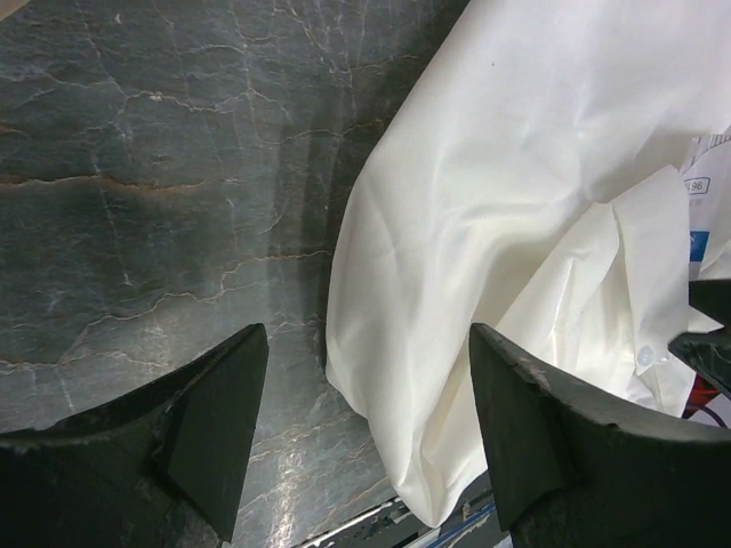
Which would the camera see as farther away: the spot at pixel [254, 268] or the spot at pixel [159, 462]?
=> The spot at pixel [254, 268].
Distance of the spot at pixel [462, 164] relative to the spot at pixel [159, 462]? Round it.
=> 16 centimeters.
In three-dimensional space, how far apart are the spot at pixel [423, 32] and the spot at pixel [435, 123]? Round it.
=> 6 centimeters.
Using depth, how far is the spot at pixel [712, 260] from the spot at pixel [254, 268]? Round it.
=> 30 centimeters.
Tell me the distance between the camera and the spot at pixel [435, 123]. Round it.
=> 18 centimeters.
From where this photo was taken, how far away is the spot at pixel [712, 260]? Round it.
=> 30 centimeters.
